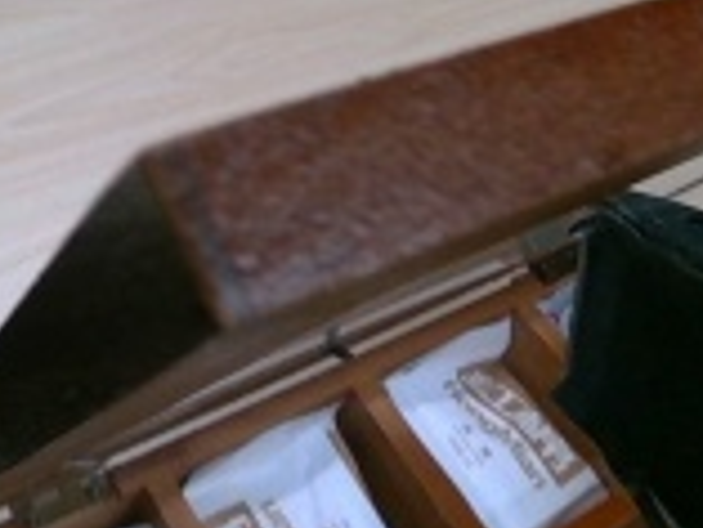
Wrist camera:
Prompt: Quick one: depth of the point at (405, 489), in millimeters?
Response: 255

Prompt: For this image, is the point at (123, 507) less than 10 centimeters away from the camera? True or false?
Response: False

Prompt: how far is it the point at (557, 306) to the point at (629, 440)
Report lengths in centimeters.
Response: 21.8

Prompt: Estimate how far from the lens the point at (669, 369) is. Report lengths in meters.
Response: 0.090

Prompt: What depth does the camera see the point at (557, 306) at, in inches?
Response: 12.2

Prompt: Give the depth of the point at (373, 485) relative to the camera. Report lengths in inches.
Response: 10.3

